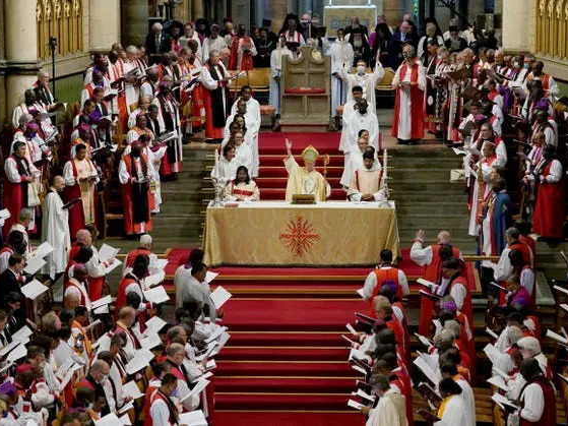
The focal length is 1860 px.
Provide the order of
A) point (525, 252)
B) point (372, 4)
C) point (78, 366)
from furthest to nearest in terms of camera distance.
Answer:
point (372, 4)
point (525, 252)
point (78, 366)

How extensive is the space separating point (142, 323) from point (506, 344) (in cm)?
445

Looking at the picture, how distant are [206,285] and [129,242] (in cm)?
433

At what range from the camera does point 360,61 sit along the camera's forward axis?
28.0 m

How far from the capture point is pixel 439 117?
28.5 metres

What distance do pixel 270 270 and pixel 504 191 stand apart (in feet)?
10.2

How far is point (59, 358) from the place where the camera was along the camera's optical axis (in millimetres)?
18511

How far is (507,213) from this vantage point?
23396mm

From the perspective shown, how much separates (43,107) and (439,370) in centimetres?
960

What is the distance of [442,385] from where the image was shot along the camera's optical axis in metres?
17.0

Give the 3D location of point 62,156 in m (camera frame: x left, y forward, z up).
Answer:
(3.19, 26.82, 0.82)

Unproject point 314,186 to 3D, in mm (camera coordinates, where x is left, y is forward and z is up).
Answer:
(-397, 24220, 344)

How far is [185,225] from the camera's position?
84.3 feet

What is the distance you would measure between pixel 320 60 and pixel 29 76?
4.46 metres

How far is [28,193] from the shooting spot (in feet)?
80.3

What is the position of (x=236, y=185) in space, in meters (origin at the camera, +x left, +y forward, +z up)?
(0.62, 24.09, 0.36)

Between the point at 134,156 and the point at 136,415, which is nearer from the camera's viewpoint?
the point at 136,415

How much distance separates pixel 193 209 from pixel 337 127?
12.8 ft

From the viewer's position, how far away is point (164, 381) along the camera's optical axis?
17076mm

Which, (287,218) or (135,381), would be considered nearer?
(135,381)

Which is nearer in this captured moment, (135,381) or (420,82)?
(135,381)

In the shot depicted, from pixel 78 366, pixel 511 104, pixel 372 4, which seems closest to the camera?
pixel 78 366

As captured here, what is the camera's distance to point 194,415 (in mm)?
17248
